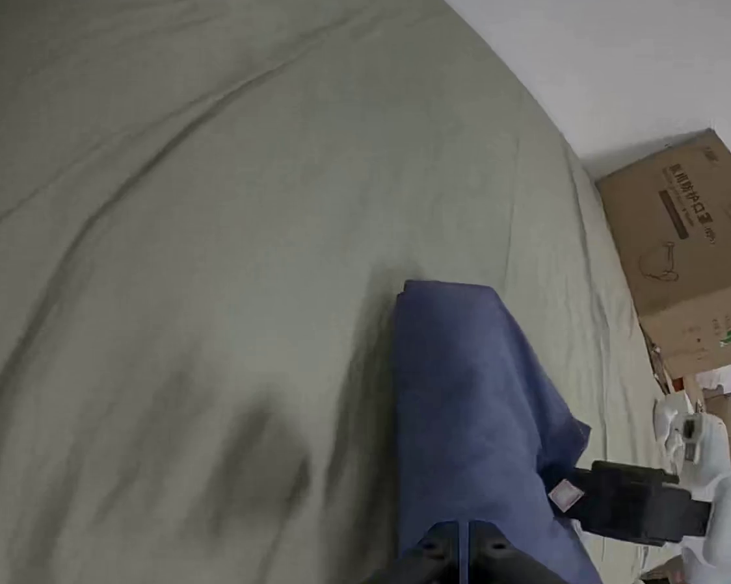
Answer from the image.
Find the difference in distance from the camera, the spot at pixel column 311, row 97 versus the spot at pixel column 194, row 369. A rough figure will do.
The distance from the camera to the spot at pixel column 311, row 97 minus the distance to the spot at pixel column 194, row 369 comes out to 117 millimetres.
How far into the scene is the spot at pixel column 594, row 186, counting from the camera? A rough figure will do.
The distance from the camera to the spot at pixel column 594, row 186 is 1037 millimetres.
Next, the distance between the spot at pixel column 441, row 91 and the spot at pixel column 541, row 206. A rough figure will do.
The vector from the spot at pixel column 441, row 91 to the spot at pixel column 541, row 206 has a length of 214 millimetres.
I'm trying to tell which is farther from the camera, the spot at pixel column 359, row 194 or the spot at pixel column 541, row 206.
Of the spot at pixel column 359, row 194 and the spot at pixel column 541, row 206, the camera is farther from the spot at pixel column 541, row 206.
How far from the camera would you say the spot at pixel column 441, row 91 is? A rough figure will do.
The spot at pixel column 441, row 91 appears at a camera distance of 420 millimetres.
Tell me the distance from the camera to the spot at pixel column 469, row 89. A rough figure will do.
From the lens, the spot at pixel column 469, row 89 is about 503 millimetres away.
